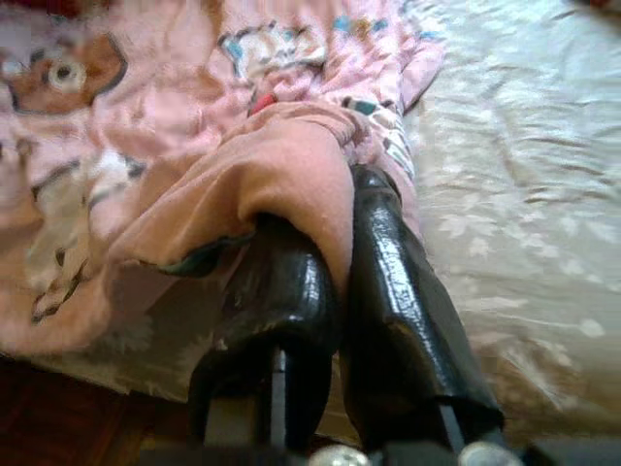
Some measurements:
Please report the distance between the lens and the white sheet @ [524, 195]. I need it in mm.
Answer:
533
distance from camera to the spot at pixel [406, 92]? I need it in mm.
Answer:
656
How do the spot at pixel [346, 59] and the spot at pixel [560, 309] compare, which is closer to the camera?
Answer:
spot at pixel [560, 309]
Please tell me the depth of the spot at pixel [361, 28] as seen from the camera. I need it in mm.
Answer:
746
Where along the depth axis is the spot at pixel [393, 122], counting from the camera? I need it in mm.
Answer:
482
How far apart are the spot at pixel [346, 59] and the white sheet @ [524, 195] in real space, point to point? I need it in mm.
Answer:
355
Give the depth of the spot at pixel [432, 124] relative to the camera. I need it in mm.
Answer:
618
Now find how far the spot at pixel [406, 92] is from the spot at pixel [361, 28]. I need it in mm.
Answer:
190
